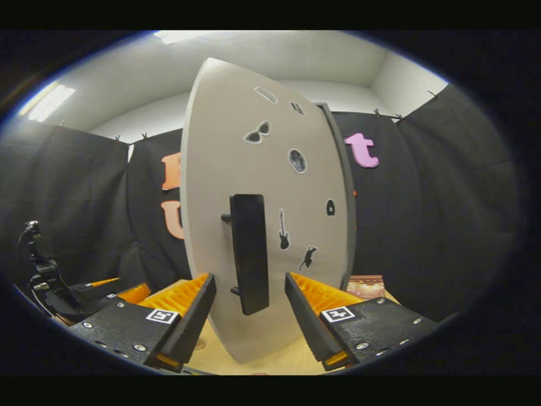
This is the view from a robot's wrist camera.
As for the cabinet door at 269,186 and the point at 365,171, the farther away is the point at 365,171.
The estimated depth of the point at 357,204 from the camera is 98 centimeters.
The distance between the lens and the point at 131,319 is 4 centimeters.
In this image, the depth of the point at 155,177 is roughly 84 centimeters.
